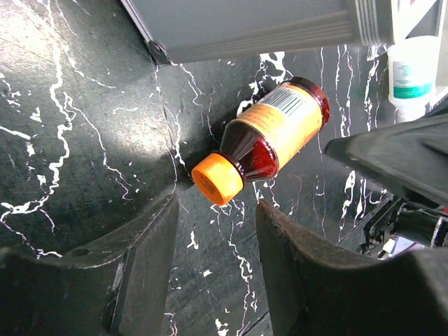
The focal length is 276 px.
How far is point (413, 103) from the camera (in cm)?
31.4
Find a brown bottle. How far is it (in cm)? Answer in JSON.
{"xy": [270, 140], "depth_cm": 15.7}
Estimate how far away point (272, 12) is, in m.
0.08
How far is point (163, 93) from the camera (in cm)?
15.5
